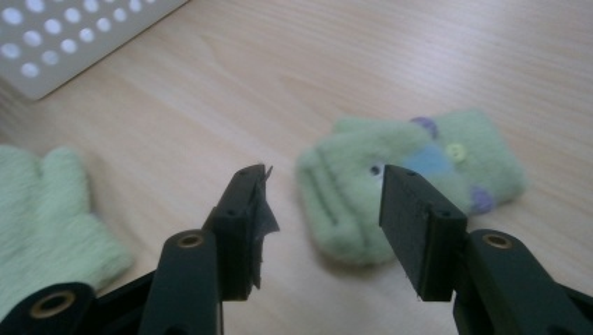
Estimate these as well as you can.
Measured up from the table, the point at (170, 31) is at 0.0 cm.
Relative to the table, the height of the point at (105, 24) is 2.4 cm.
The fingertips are 5.4 cm off the table.
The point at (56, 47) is 2.7 cm above the table.
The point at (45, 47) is 3.0 cm above the table.
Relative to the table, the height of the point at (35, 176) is 2.1 cm.
